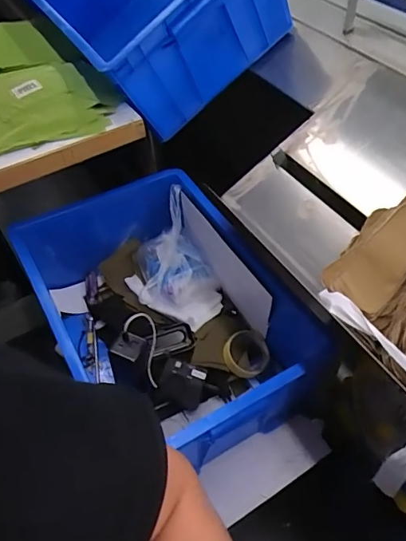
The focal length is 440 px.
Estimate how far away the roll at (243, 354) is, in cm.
81.1
